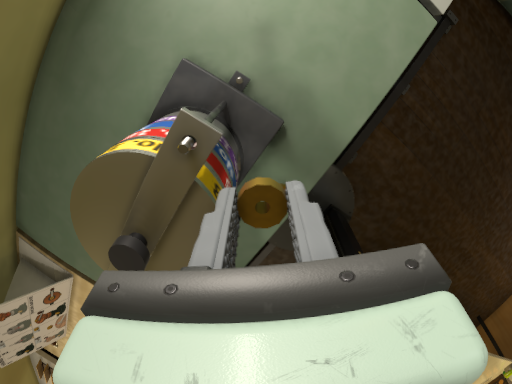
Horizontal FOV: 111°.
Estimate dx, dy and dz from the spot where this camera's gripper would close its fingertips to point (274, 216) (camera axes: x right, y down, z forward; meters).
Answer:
(0.007, 0.010, -0.009)

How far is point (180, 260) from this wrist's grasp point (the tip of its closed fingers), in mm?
110

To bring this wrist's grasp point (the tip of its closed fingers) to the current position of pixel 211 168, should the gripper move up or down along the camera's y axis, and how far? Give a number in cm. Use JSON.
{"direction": "up", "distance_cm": 2.4}

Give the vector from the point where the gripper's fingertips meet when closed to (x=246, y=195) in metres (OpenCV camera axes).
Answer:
(-0.009, -0.002, -0.015)

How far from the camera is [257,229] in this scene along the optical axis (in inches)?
18.09

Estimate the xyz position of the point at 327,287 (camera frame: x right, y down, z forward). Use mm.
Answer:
(19, 25, 65)

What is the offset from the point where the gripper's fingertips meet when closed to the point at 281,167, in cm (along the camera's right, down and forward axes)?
(3.6, -4.2, 24.4)

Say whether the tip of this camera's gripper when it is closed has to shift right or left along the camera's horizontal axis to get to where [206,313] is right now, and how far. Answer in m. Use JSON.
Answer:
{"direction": "left", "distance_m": 0.017}

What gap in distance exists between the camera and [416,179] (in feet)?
3.988

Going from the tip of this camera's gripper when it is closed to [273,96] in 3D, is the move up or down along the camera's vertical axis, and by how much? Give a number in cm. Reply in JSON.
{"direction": "up", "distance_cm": 14.0}

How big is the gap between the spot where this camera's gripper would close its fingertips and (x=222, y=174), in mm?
92

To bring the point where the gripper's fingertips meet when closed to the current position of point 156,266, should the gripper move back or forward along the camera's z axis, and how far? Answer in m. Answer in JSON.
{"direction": "forward", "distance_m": 0.065}

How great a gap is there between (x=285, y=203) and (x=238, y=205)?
0.089 ft

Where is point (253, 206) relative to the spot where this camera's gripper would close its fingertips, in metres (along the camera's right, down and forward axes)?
(-0.005, 0.004, -0.012)

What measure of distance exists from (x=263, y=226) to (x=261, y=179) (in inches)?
1.13

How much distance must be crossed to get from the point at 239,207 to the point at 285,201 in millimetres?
27

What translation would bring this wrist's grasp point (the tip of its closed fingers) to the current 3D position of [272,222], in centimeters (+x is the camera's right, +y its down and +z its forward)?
(0.6, 1.4, -0.7)

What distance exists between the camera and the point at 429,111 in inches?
41.45

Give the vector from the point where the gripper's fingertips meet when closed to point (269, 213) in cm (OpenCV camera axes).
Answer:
(0.4, 0.9, -1.0)

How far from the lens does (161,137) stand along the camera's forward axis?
0.710ft
